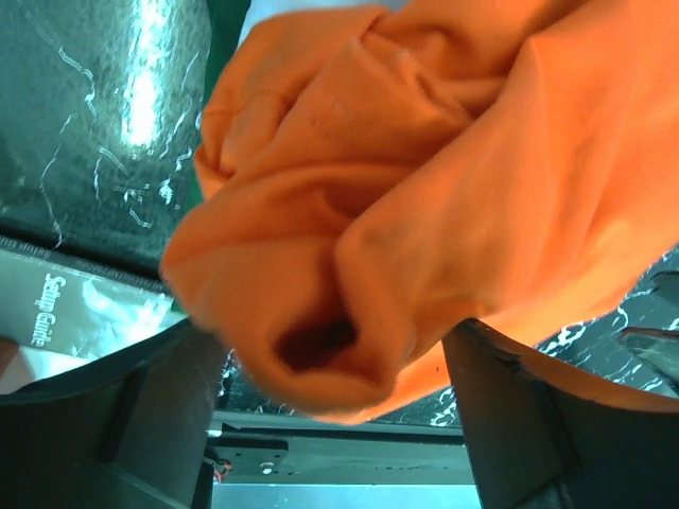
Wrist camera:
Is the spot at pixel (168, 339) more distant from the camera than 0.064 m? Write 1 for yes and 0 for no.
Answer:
1
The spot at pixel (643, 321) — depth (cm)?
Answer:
It's 35.5 cm away.
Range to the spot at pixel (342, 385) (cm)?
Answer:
9.5 cm.
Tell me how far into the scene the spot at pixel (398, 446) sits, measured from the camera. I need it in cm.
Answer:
The spot at pixel (398, 446) sits about 47.0 cm away.
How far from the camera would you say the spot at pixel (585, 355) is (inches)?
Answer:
The camera is 15.1 in from the spot at pixel (585, 355).
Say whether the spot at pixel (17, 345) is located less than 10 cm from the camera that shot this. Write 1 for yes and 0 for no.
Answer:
0
